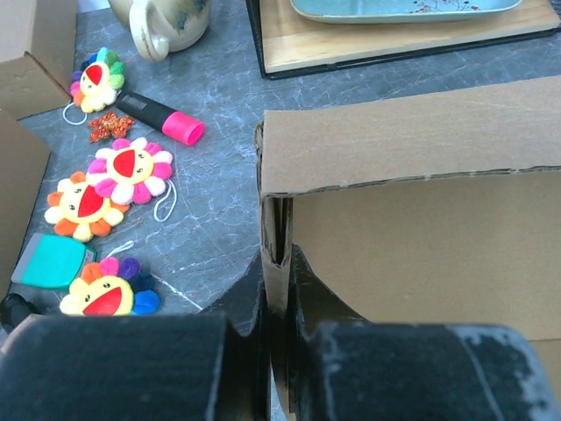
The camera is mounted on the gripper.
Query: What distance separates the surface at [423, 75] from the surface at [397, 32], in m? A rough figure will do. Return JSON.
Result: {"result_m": 0.05}
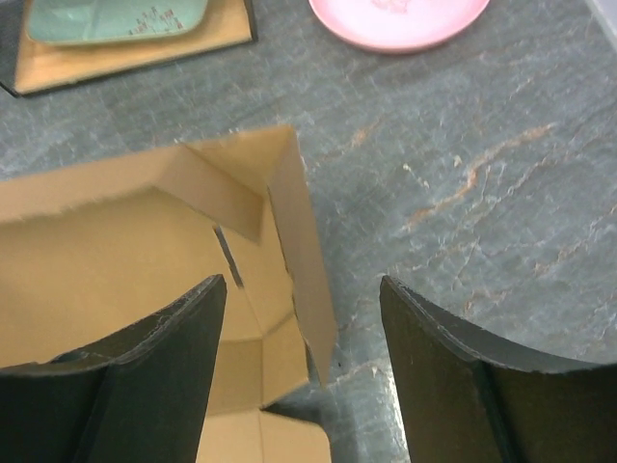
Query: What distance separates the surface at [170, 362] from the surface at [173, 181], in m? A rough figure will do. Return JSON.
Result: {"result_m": 0.11}
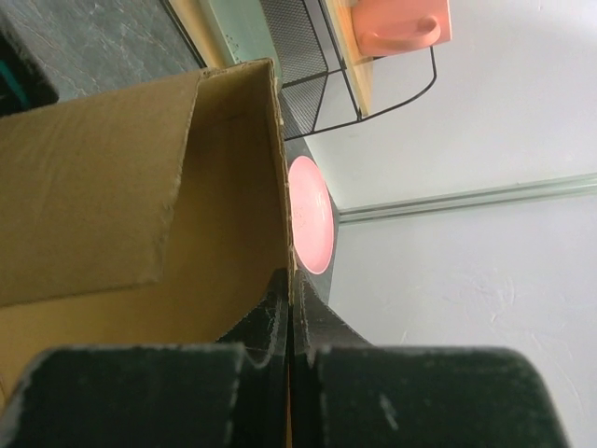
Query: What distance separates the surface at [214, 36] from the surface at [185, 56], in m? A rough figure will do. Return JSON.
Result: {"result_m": 0.04}
